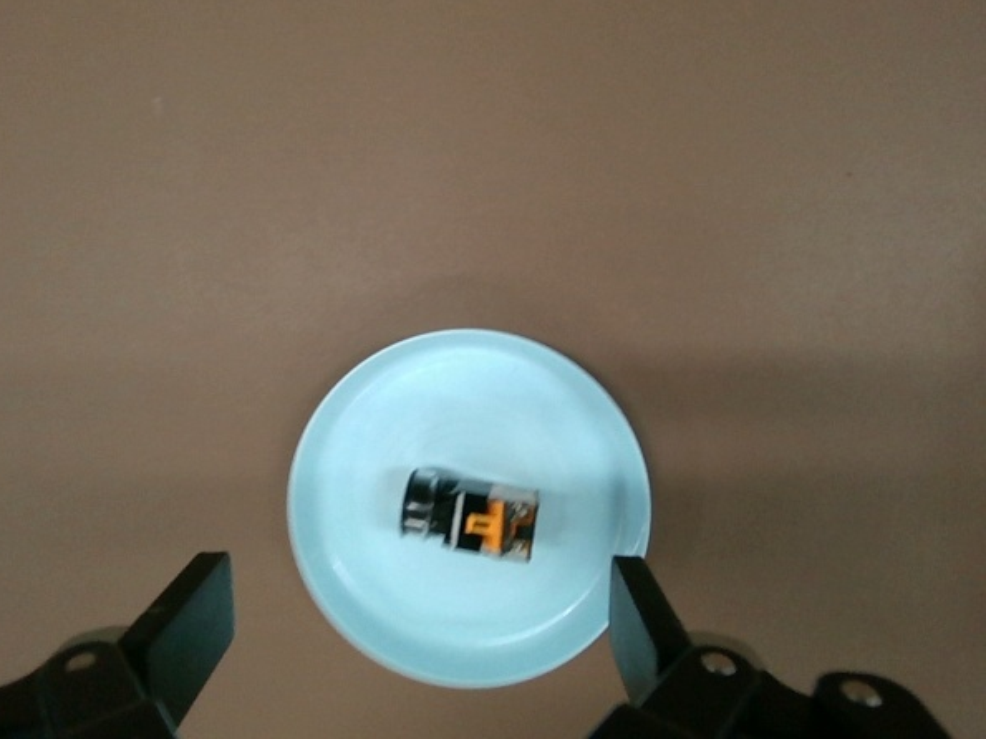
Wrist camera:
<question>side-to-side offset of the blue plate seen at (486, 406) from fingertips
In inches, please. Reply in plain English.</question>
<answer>In the left-right direction, the blue plate seen at (486, 406) is displaced from the claw by 0.9 in to the right.</answer>
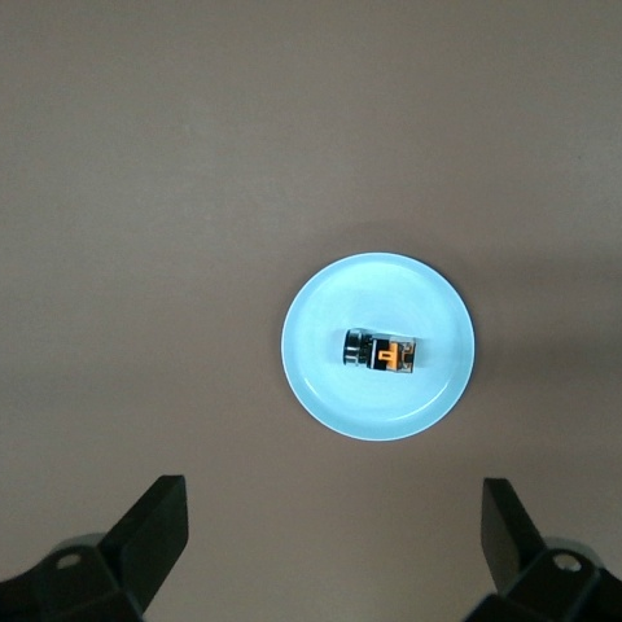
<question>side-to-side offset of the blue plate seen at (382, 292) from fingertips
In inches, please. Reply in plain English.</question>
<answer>In the left-right direction, the blue plate seen at (382, 292) is displaced from the claw by 1.0 in to the right.</answer>
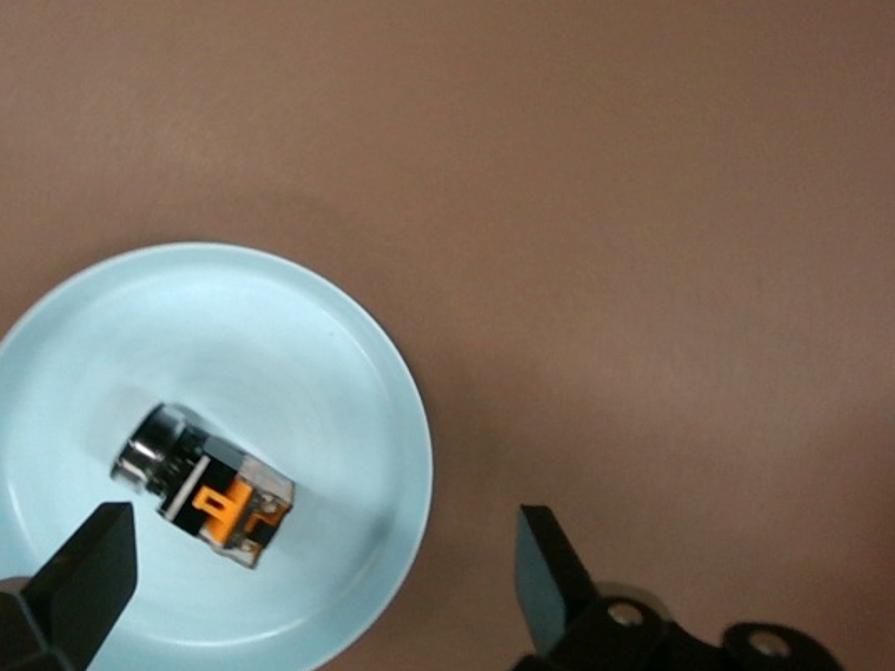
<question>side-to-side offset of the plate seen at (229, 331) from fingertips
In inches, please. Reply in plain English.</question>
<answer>In the left-right direction, the plate seen at (229, 331) is displaced from the claw by 1.8 in to the left.</answer>
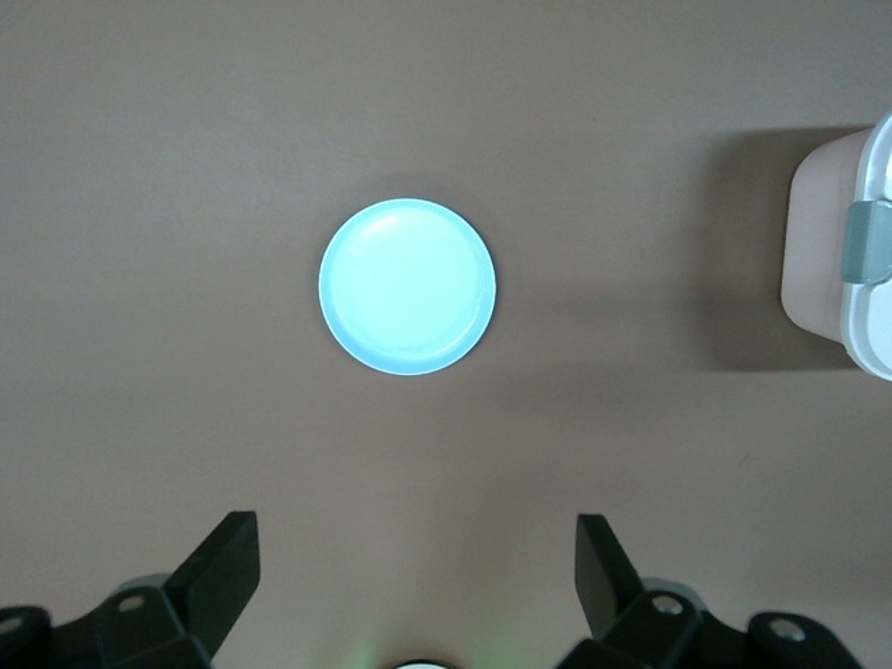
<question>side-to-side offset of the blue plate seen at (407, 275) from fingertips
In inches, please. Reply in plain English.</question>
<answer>In the left-right direction, the blue plate seen at (407, 275) is displaced from the claw by 1.4 in to the left.</answer>
